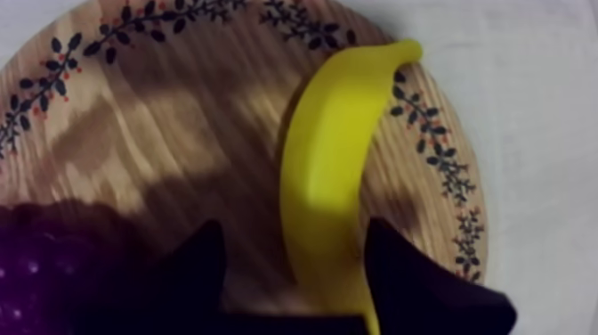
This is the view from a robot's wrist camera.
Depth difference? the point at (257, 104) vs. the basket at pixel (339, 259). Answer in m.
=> Not found
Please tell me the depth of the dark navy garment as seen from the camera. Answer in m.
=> No dark navy garment in view
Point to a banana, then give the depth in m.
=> (330, 178), 0.125 m
